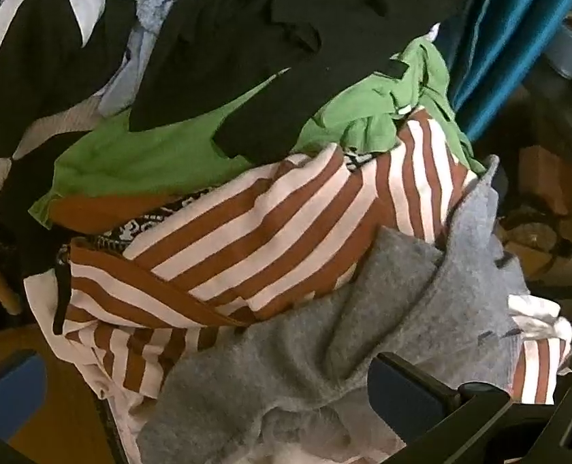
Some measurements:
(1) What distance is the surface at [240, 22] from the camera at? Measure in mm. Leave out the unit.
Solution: 448
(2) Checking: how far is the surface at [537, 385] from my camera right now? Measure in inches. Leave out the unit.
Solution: 21.4
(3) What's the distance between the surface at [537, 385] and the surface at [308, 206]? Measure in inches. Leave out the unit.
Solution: 14.7
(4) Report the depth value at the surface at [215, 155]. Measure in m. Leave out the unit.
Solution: 0.454
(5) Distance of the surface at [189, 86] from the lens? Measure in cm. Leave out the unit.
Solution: 46.9
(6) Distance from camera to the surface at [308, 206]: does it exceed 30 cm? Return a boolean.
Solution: true
